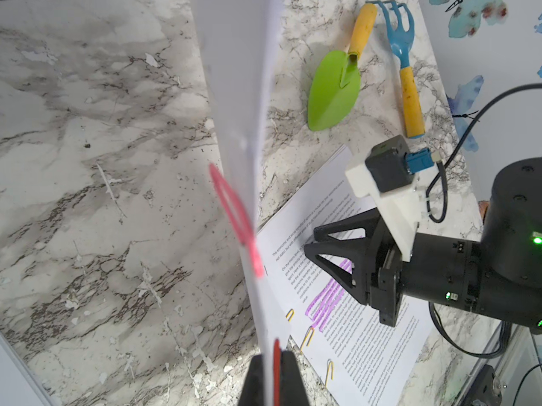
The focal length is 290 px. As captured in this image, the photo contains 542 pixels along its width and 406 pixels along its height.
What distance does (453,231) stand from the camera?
522 millimetres

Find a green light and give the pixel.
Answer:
[538,240]

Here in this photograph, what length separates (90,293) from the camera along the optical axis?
21.9cm

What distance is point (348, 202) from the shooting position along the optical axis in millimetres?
381

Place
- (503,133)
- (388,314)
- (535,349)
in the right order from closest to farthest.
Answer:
(388,314) < (503,133) < (535,349)

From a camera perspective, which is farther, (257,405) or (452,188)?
(452,188)

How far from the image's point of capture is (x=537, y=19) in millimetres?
488

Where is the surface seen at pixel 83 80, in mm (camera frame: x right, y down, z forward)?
(-153, -94, 230)

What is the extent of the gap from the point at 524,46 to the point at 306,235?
0.523 meters

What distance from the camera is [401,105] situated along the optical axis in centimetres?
47.0

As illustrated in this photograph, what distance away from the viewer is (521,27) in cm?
50.6

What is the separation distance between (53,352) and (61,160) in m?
0.133

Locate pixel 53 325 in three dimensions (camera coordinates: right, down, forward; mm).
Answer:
(-159, 83, 205)

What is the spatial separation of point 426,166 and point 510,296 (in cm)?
10.1

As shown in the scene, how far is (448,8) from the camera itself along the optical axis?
1.882 ft

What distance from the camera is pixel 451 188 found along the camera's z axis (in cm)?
53.2

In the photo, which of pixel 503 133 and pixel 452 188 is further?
pixel 503 133

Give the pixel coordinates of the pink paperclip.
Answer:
[235, 216]
